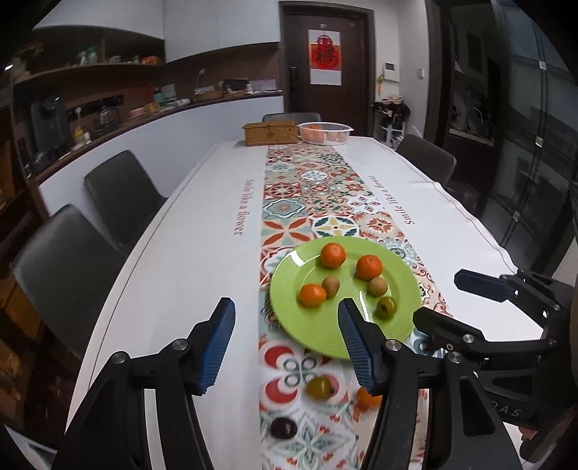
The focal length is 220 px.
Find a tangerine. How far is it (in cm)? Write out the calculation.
Location: (311, 294)
Opposite edges: (298, 295), (326, 295)
Size in the image = 326 - 298 = 28 px
Real size ≈ 3.8 cm
Distance from the camera = focal length × real size / size in the image = 220 × 3.8 / 28 = 29.9 cm
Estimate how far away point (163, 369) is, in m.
0.062
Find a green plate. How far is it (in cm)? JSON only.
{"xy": [314, 327], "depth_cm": 26.7}
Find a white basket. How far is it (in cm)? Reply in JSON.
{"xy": [324, 132], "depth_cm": 91.6}
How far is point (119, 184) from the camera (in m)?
0.791
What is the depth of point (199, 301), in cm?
31.9
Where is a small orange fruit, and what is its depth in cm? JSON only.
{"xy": [368, 268], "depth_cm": 31.4}
